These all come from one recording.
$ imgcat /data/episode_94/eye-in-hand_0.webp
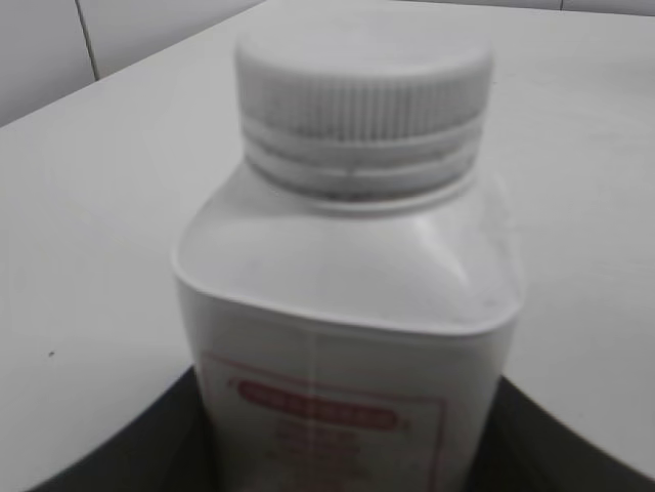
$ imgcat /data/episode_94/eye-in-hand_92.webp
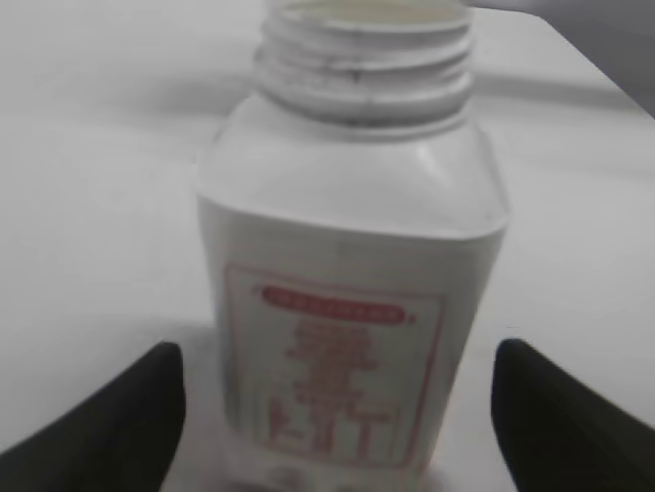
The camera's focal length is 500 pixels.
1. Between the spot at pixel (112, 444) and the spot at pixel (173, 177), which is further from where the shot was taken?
The spot at pixel (173, 177)
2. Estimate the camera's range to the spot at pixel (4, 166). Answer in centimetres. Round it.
23 centimetres
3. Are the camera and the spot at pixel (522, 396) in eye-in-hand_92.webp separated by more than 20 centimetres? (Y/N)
N
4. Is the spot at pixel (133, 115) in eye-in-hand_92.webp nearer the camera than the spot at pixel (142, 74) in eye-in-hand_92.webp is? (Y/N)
Y
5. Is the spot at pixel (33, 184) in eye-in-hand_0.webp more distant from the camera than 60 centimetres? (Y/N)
N
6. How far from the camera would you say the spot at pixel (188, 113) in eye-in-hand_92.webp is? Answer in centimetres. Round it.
29 centimetres
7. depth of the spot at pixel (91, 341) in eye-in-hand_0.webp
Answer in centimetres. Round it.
17 centimetres
